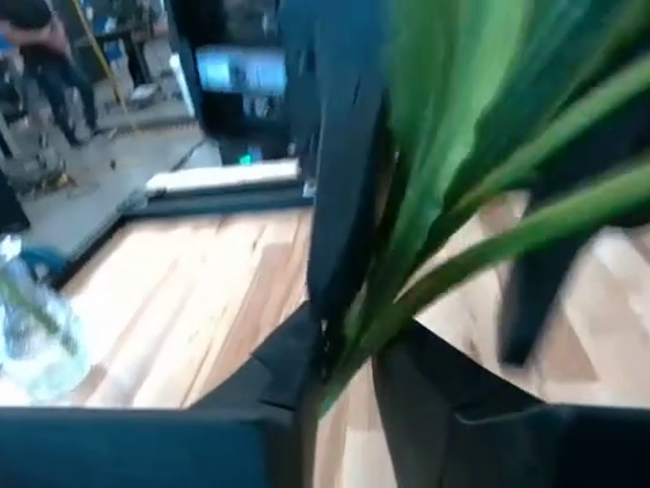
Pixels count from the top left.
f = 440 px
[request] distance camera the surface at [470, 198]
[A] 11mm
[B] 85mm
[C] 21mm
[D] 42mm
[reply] [B] 85mm
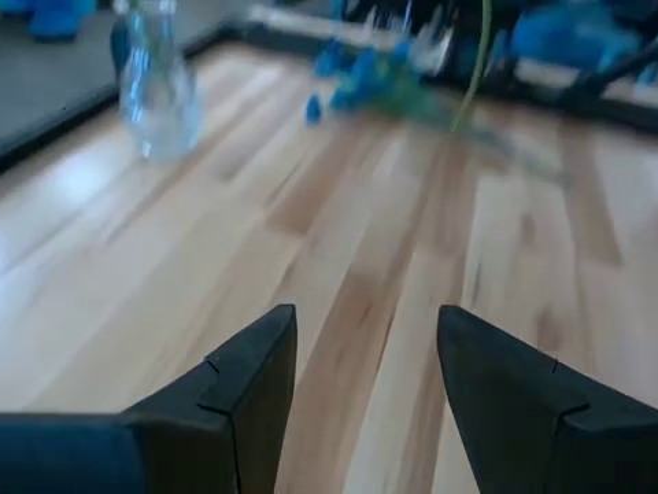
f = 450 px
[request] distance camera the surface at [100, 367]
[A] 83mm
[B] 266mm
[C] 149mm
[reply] [B] 266mm
